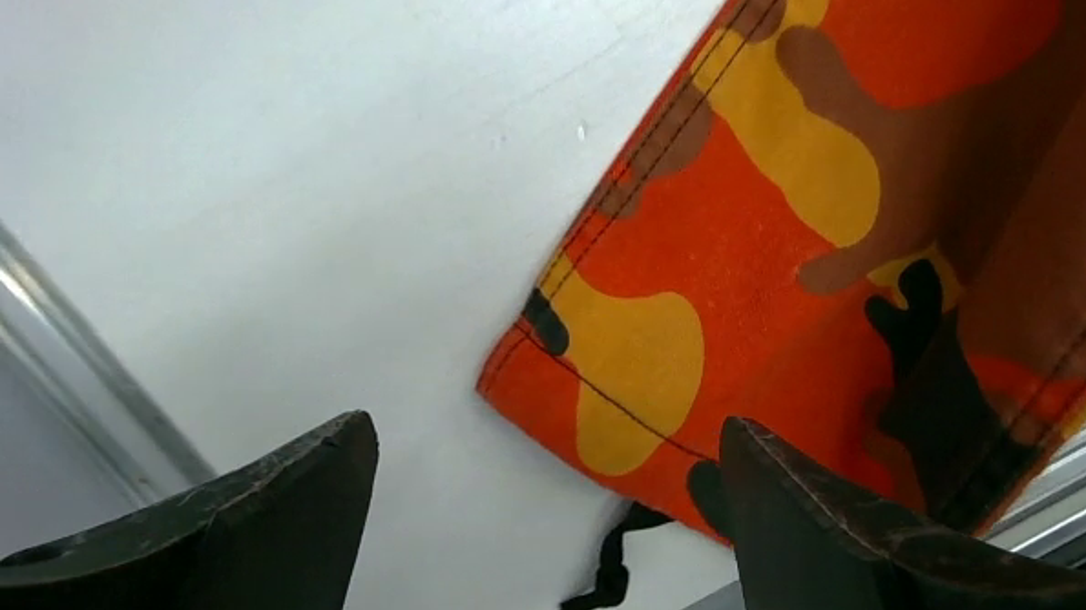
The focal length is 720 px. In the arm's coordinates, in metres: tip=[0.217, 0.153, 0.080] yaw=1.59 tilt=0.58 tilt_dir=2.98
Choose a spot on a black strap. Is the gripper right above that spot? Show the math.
Black strap: pixel (610, 585)
Spot straight below the gripper: (527, 342)
Offset right in the picture ≈ 0.027 m
Offset up in the picture ≈ -0.090 m
Picture right, in the arm's axes = (cos(yaw), sin(yaw)) = (cos(1.59), sin(1.59)) = (-0.019, 1.000)
Picture up, in the arm's axes = (-sin(yaw), cos(yaw)) = (-1.000, -0.019)
Move = offset right × picture right + offset up × picture up = 0.027 × (-0.019, 1.000) + (-0.090) × (-1.000, -0.019) = (0.089, 0.029) m
New position = tip + move = (0.217, 0.153) + (0.089, 0.029) = (0.306, 0.182) m
Length of the move = √(0.089² + 0.029²) = 0.094 m
Lined up (within 0.02 m)? 0.094 ≥ 0.02, so no
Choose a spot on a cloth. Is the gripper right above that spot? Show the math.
Cloth: pixel (873, 236)
Spot straight below the gripper: (527, 342)
Offset right in the picture ≈ 0.104 m
Offset up in the picture ≈ 0.029 m
Picture right, in the arm's axes = (cos(yaw), sin(yaw)) = (cos(1.59), sin(1.59)) = (-0.019, 1.000)
Picture up, in the arm's axes = (-sin(yaw), cos(yaw)) = (-1.000, -0.019)
Move = offset right × picture right + offset up × picture up = 0.104 × (-0.019, 1.000) + 0.029 × (-1.000, -0.019) = (-0.031, 0.103) m
New position = tip + move = (0.217, 0.153) + (-0.031, 0.103) = (0.186, 0.256) m
Length of the move = √((-0.031)² + 0.103²) = 0.108 m
Lined up (within 0.02 m)? 0.108 ≥ 0.02, so no
